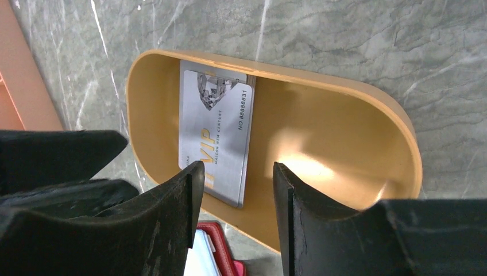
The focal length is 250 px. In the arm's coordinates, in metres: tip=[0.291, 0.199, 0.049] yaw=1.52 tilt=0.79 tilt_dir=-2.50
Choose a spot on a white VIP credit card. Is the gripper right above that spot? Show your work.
White VIP credit card: at (217, 98)
Spot straight below the gripper: (248, 162)
Gap right in the image ~ -0.021 m
Gap up in the image ~ 0.040 m
Image right, in the arm's axes = (cos(yaw), sin(yaw)) = (cos(1.52), sin(1.52)) = (0.051, 0.999)
Image up, in the arm's axes = (-sin(yaw), cos(yaw)) = (-0.999, 0.051)
Move = gap right * image right + gap up * image up = -0.021 * (0.051, 0.999) + 0.040 * (-0.999, 0.051) = (-0.041, -0.019) m
Target = tip + move = (0.291, 0.199) + (-0.041, -0.019) = (0.250, 0.180) m
Distance to move = sqrt((-0.041)**2 + (-0.019)**2) = 0.045 m
Lined up (within 0.02 m)? 0.045 >= 0.02, so no
